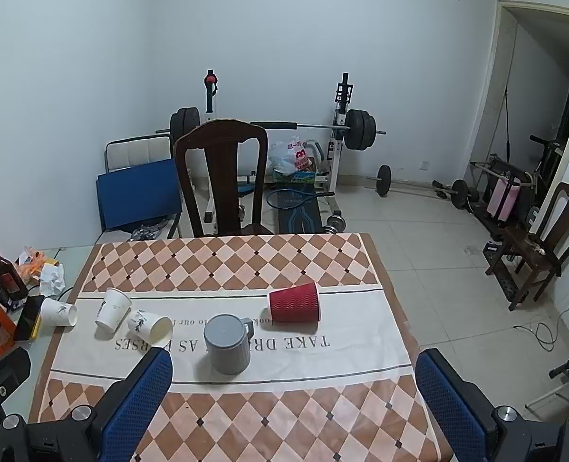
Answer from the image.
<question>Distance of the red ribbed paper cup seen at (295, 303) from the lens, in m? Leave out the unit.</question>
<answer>0.57</answer>
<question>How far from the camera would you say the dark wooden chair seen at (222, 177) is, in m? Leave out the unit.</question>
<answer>1.24</answer>
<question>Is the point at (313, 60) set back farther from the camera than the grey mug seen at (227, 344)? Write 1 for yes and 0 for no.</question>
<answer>1</answer>
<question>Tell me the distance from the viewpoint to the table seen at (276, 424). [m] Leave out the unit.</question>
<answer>0.42</answer>
